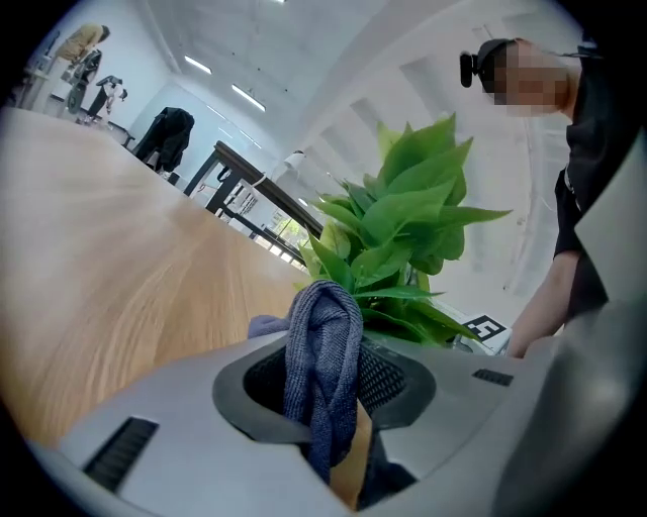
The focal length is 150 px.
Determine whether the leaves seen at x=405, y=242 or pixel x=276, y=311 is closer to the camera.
leaves seen at x=405, y=242
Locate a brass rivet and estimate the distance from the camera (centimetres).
Can't see any brass rivet
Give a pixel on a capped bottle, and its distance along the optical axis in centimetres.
Not visible
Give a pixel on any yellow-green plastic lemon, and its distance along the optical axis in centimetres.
Not in the image
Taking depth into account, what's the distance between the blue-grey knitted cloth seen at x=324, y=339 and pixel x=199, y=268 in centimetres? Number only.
23.4
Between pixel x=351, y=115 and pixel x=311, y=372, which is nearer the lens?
pixel x=311, y=372
